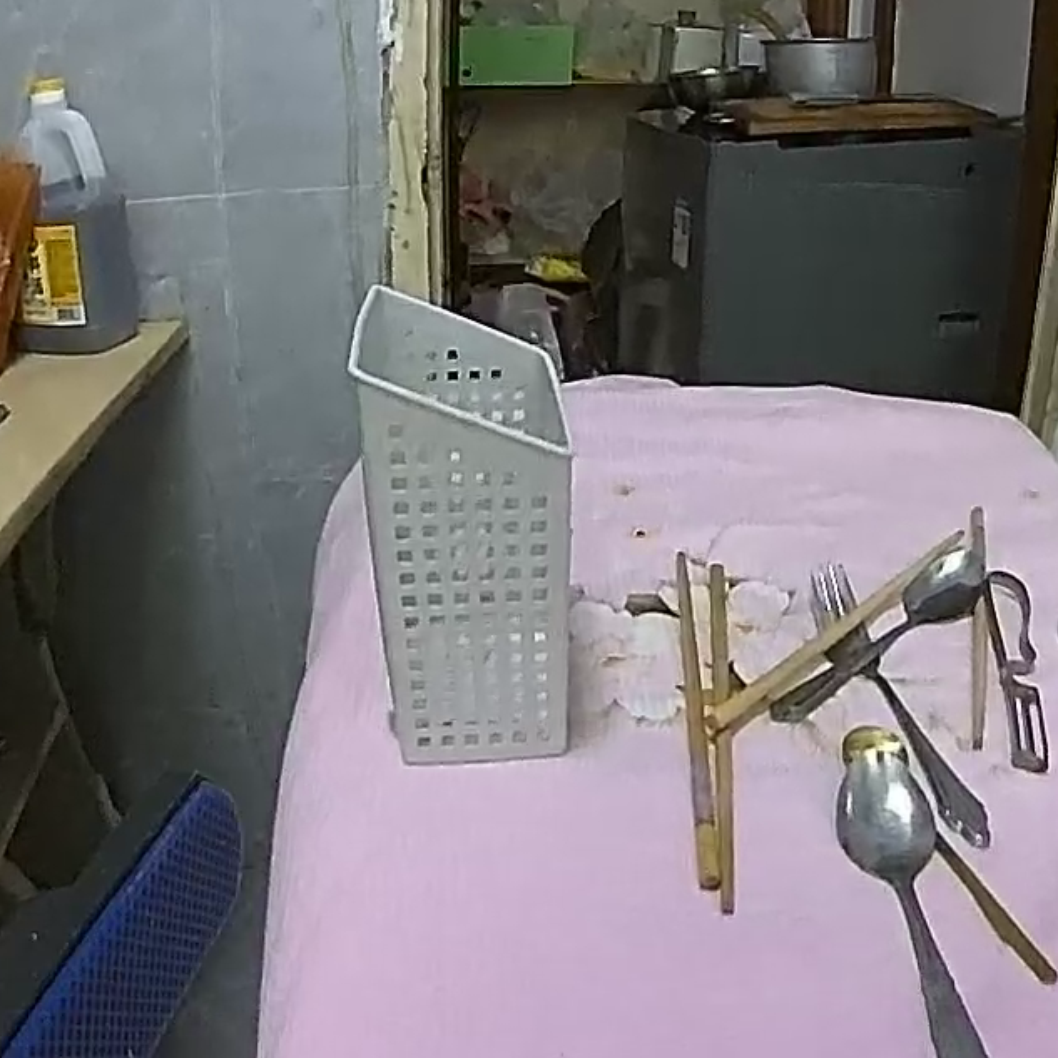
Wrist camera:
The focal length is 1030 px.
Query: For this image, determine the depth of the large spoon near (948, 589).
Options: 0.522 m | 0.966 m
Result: 0.522 m
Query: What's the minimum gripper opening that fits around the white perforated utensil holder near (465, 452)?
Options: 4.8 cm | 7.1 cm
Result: 7.1 cm
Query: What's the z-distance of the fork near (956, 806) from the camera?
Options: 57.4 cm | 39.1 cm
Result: 39.1 cm
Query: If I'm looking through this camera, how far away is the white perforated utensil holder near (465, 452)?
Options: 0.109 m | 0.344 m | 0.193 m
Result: 0.344 m
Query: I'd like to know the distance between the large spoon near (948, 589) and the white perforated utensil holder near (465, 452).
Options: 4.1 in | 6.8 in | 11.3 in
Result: 11.3 in
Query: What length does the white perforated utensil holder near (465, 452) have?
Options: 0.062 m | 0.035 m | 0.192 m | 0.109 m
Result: 0.192 m
